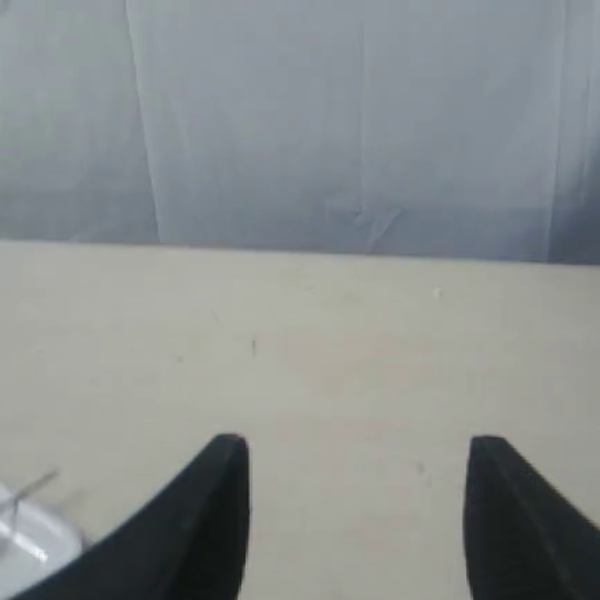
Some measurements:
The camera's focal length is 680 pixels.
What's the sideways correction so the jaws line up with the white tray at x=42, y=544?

16 cm left.

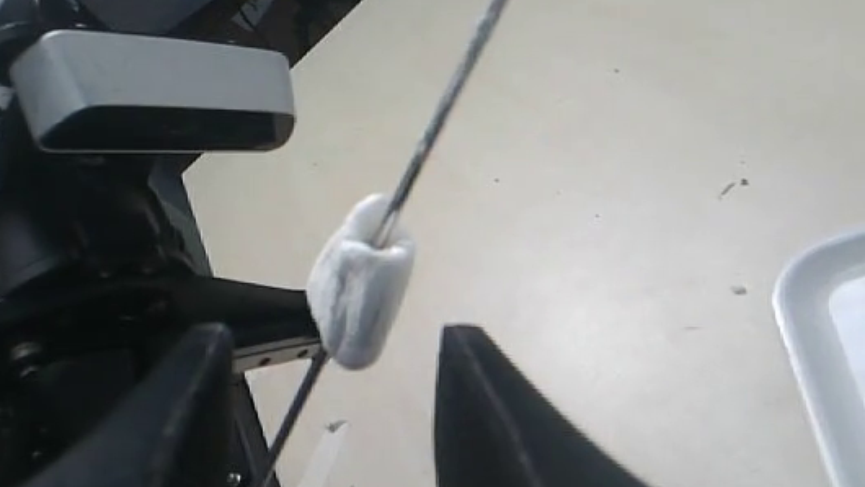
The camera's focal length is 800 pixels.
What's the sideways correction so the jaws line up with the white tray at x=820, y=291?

21 cm right.

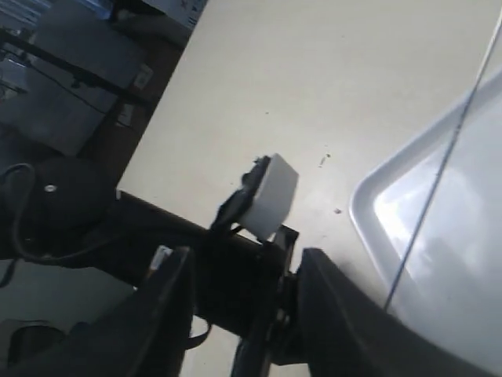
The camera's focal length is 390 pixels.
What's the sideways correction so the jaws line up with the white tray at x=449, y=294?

14 cm right.

